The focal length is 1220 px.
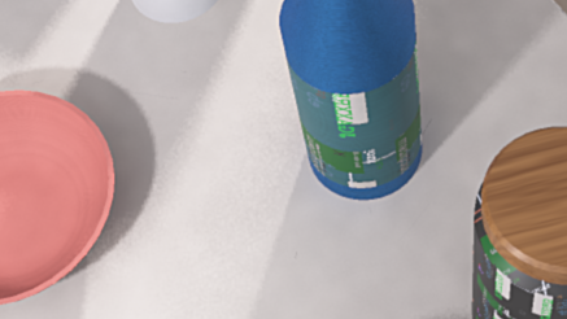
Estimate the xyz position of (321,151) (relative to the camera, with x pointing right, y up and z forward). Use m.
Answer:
(0.019, 0.004, 0.627)

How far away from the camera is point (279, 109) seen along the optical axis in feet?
2.274

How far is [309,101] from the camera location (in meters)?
0.585

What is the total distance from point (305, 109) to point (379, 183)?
0.071 m

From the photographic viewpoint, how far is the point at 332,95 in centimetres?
56.6

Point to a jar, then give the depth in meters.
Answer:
[558,253], 0.484 meters

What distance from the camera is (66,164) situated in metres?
0.684

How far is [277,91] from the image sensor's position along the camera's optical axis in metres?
0.699

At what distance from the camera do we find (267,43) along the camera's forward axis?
0.715 m

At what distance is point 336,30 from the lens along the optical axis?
1.754 ft

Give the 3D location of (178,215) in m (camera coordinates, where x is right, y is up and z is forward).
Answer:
(-0.057, -0.031, 0.669)

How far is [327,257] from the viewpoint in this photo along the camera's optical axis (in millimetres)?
647
